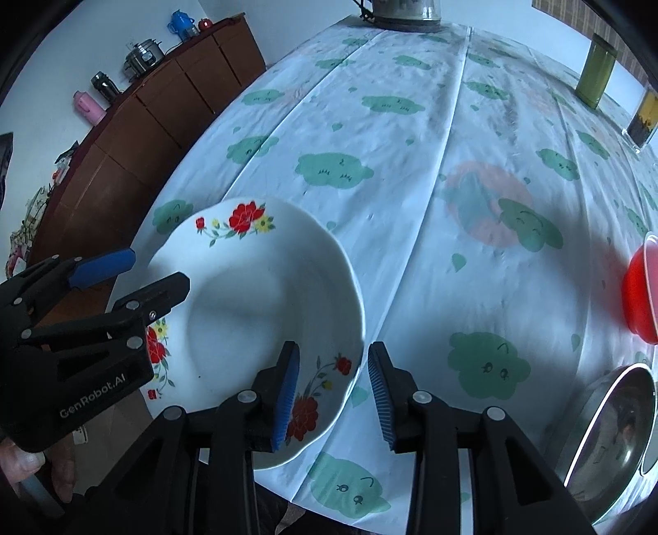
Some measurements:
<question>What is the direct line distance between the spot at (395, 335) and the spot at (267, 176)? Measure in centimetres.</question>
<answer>18.2</answer>
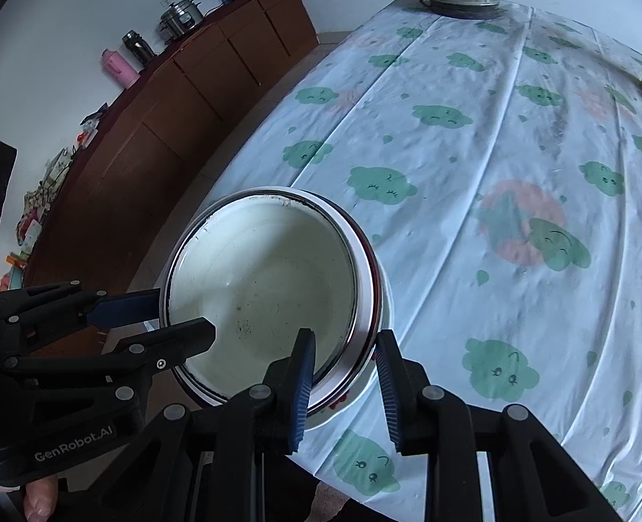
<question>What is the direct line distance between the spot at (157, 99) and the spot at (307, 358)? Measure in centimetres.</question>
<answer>185.7</answer>
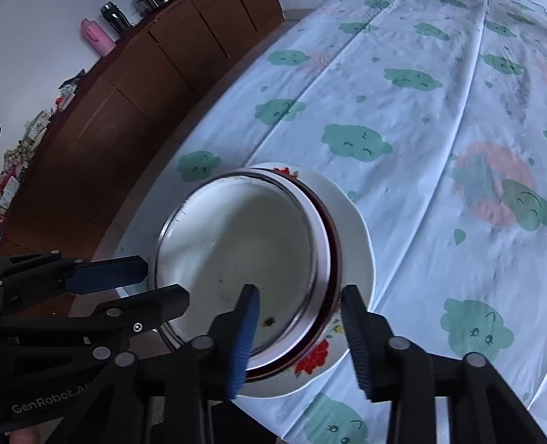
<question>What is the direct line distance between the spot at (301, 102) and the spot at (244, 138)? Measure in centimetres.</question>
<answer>8.0</answer>
